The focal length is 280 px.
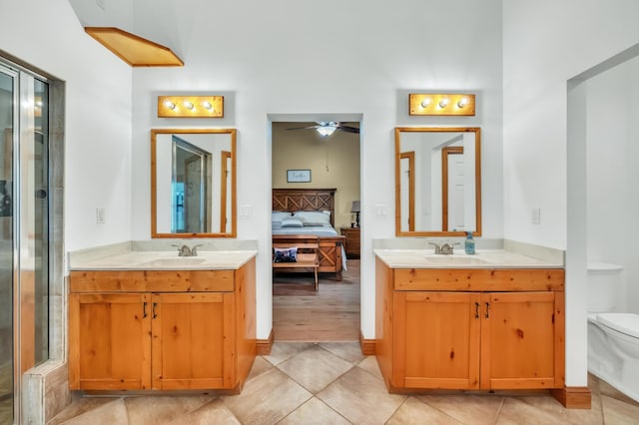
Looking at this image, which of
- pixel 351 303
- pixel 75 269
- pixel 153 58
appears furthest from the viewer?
pixel 351 303

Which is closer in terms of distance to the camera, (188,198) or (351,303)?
(188,198)

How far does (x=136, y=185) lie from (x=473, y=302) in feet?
8.80

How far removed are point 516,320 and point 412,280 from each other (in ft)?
2.24

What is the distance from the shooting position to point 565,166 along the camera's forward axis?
1785 millimetres

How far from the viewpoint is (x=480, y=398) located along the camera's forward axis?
185cm

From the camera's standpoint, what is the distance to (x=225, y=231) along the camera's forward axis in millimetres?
2365

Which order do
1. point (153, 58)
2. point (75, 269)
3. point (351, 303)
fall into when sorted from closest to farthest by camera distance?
1. point (75, 269)
2. point (153, 58)
3. point (351, 303)

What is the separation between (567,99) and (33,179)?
3245 millimetres

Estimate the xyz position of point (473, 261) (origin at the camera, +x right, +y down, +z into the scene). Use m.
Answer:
(1.04, 0.33, 1.92)

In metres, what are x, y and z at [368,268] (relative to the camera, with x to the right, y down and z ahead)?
(0.42, 0.47, 2.39)

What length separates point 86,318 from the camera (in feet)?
5.80

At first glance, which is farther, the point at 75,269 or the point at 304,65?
the point at 304,65

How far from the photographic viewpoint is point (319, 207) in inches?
260

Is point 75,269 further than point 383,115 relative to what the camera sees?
No

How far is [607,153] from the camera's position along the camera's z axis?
2438 mm

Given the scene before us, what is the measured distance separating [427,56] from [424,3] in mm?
443

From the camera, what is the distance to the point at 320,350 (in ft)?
7.91

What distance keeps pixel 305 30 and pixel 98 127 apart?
175 cm

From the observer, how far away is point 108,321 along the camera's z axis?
1.77 metres

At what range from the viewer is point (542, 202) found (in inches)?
77.7

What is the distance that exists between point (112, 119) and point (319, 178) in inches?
194

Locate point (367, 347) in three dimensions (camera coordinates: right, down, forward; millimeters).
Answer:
(402, 1122, 2357)
